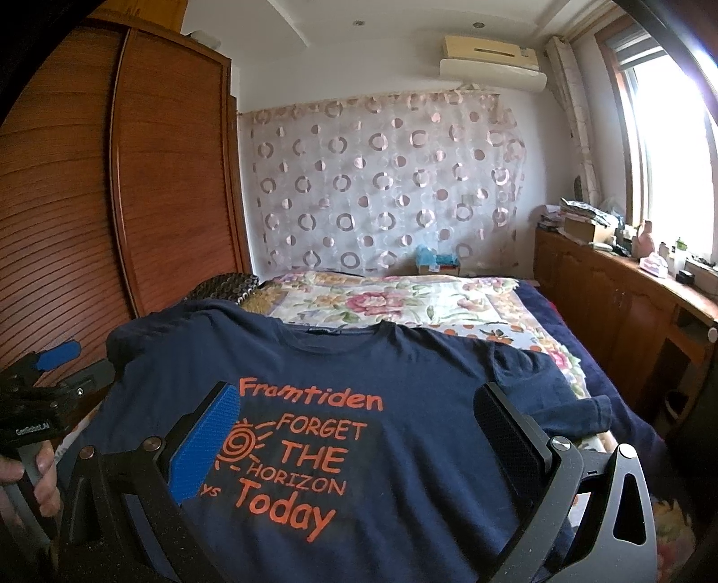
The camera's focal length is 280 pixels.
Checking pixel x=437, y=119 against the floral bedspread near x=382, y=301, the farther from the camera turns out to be pixel x=437, y=119.
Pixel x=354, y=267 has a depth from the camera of 2.25 metres.
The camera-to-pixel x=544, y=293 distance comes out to 1.80 metres.
